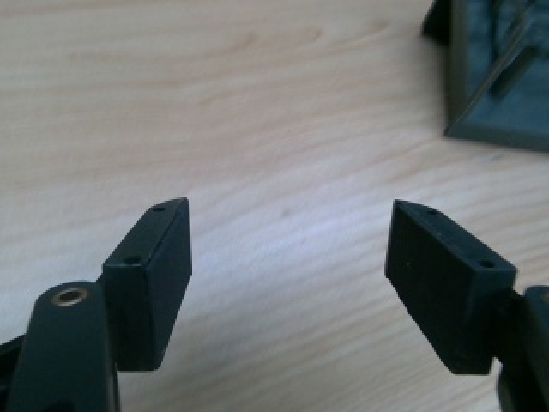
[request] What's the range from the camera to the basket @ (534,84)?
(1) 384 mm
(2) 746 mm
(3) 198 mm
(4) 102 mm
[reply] (3)
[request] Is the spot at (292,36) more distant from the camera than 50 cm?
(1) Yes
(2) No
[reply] (2)
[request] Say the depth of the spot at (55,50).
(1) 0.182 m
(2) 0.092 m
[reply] (1)
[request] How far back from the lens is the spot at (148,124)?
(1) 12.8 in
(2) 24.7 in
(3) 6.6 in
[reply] (3)
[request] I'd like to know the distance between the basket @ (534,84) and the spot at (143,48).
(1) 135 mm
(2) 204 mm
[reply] (2)
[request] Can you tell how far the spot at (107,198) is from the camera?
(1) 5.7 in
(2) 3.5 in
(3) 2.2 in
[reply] (1)
